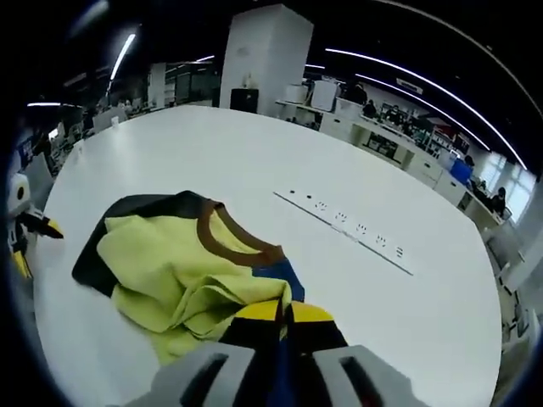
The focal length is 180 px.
**Question:** Is the white table at <254, 161> located more distant from the camera compared to the strip at <346, 230>?
**Answer:** yes

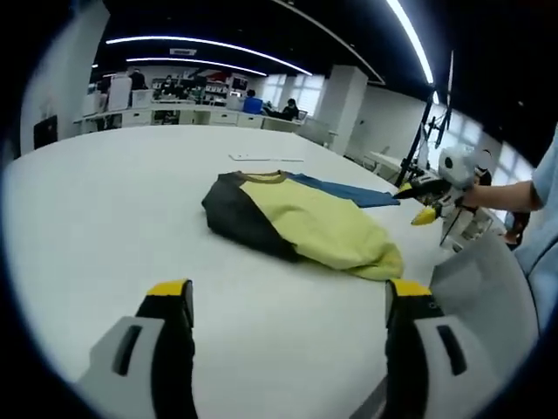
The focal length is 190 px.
**Question:** Is the spot at <383, 100> located more distant from the camera compared to the thin pale marking at <266, 159>?
**Answer:** yes

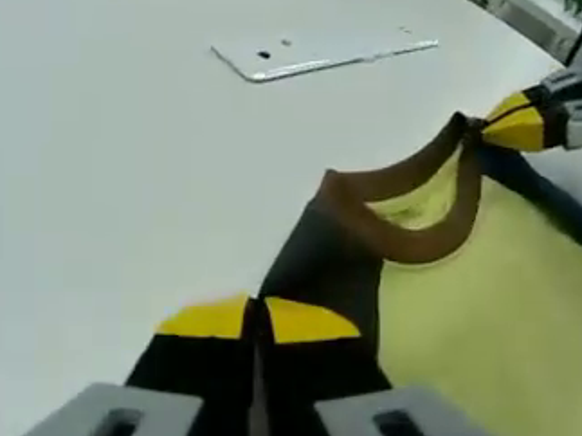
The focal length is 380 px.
**Question:** Is the brown collar at <390, 211> located more distant from the camera compared to the spot at <514, 123>?
**Answer:** no

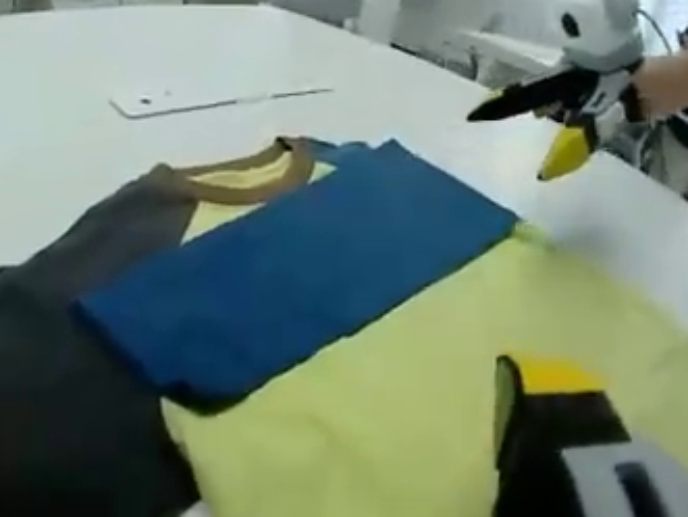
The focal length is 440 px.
**Question:** Is the spot at <175, 123> located more distant from the camera compared to the garment at <362, 376>?
**Answer:** yes

